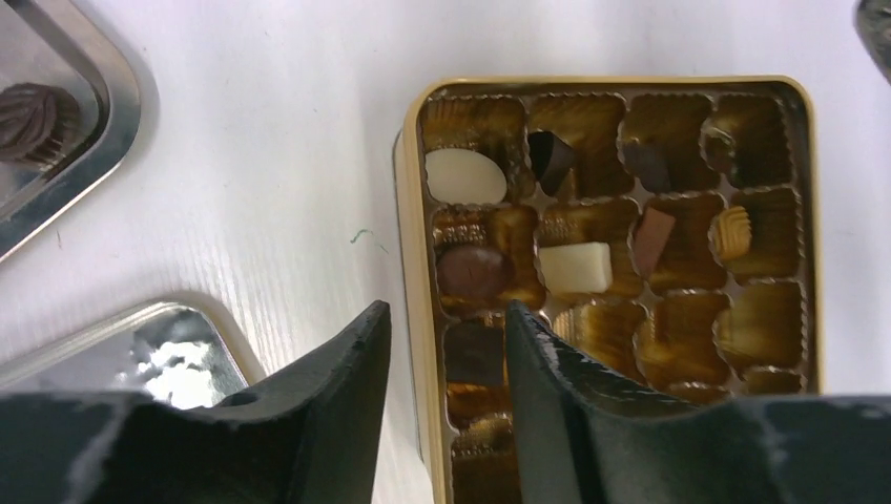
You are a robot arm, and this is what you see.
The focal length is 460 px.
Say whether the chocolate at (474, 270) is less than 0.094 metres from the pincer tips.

Yes.

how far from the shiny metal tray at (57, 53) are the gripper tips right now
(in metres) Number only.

0.191

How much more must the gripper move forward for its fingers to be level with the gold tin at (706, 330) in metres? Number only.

0.022

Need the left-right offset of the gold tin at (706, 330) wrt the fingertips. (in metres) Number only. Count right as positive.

0.118

